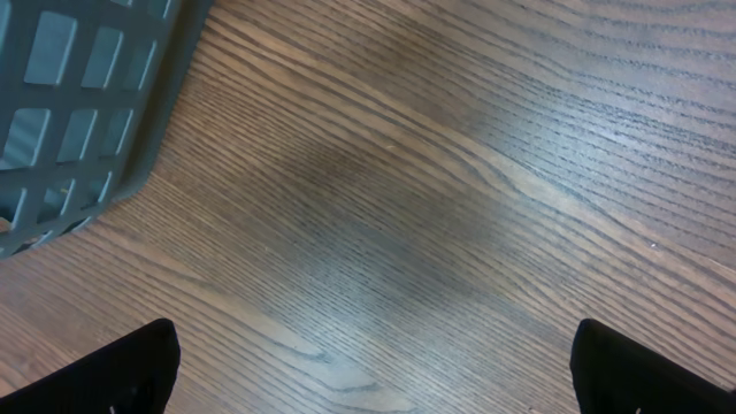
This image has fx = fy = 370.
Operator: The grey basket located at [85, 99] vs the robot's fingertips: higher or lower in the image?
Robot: higher
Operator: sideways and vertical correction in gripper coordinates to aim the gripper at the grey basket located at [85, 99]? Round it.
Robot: left by 5 inches / up by 2 inches
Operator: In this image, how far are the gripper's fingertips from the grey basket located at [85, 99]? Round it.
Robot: around 6 inches
